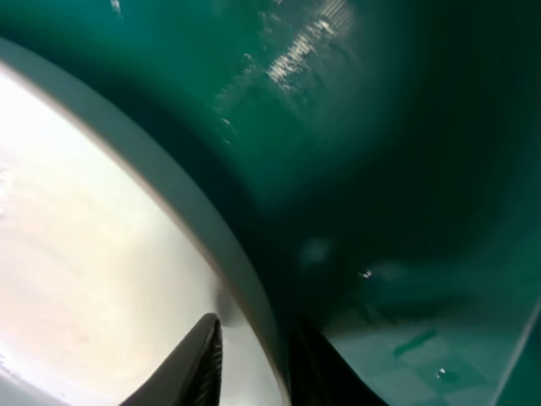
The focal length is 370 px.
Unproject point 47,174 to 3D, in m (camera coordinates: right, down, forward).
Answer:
(-0.057, -0.007, 0.090)

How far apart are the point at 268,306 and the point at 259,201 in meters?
0.03

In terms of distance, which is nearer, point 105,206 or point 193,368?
point 193,368

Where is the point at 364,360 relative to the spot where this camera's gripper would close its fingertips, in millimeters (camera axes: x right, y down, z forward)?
(29, 7, 2)

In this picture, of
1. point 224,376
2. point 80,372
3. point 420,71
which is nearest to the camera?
point 420,71

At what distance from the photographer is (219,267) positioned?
0.08 m

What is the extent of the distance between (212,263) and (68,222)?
44 mm

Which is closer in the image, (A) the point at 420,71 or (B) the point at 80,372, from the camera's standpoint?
(A) the point at 420,71

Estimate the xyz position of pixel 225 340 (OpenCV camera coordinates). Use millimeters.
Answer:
(-12, 37, 97)

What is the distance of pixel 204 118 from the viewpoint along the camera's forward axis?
7.6 cm

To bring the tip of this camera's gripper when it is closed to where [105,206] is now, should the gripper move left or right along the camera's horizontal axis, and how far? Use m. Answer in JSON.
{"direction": "left", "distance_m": 0.037}

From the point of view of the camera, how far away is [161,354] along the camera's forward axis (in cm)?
11.0

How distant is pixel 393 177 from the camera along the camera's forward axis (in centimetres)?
7.1

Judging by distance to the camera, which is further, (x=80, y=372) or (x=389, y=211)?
(x=80, y=372)

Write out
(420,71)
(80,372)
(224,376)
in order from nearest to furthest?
1. (420,71)
2. (224,376)
3. (80,372)

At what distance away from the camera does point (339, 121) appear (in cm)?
6.9

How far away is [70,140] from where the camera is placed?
0.271 feet

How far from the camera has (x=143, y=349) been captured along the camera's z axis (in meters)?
0.11

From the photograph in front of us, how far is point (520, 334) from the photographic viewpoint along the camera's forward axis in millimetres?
80

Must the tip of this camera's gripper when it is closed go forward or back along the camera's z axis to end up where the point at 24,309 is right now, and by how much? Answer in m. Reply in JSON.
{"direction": "forward", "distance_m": 0.030}

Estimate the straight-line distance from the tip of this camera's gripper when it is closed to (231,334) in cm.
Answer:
0.6

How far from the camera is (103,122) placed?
0.08m

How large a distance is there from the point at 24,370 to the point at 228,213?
5.12 inches

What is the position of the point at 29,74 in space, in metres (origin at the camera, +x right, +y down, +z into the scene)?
(-0.054, -0.029, 0.079)

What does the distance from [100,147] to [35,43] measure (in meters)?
0.03

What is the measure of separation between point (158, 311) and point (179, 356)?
1.42 inches

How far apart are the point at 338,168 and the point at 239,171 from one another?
2.1 centimetres
